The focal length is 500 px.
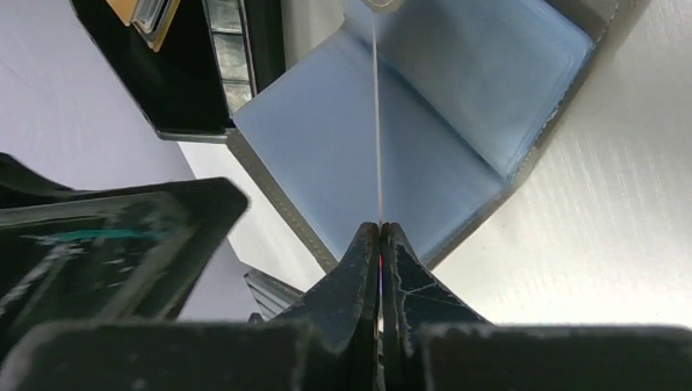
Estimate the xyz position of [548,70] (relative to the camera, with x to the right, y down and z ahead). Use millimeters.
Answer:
(53, -33, 126)

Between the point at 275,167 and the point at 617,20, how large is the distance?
0.116 meters

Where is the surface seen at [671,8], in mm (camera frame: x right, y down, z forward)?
(73, -42, 105)

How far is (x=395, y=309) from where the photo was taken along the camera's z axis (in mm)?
84

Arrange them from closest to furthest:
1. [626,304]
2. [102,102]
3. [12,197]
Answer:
1. [626,304]
2. [12,197]
3. [102,102]

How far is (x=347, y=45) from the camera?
0.178 meters

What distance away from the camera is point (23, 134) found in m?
0.681

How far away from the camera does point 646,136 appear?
0.125 m

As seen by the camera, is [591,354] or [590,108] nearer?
[591,354]

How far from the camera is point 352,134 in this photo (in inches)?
6.70

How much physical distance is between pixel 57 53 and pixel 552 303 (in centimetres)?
72.6

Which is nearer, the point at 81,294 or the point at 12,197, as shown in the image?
the point at 81,294

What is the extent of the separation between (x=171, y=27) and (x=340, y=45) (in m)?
0.192

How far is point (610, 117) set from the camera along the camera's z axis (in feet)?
0.432

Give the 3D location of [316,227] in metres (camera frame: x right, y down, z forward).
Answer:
(-0.009, 0.011, 0.170)

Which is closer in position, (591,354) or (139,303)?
(591,354)

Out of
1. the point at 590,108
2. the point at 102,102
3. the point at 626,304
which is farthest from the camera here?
the point at 102,102

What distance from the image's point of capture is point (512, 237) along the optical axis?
0.636 ft

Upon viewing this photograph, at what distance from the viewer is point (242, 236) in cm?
67.6

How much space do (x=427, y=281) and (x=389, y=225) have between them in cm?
4.2

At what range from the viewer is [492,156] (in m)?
0.150

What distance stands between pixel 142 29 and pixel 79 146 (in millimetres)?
450

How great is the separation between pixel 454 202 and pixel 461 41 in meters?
0.049
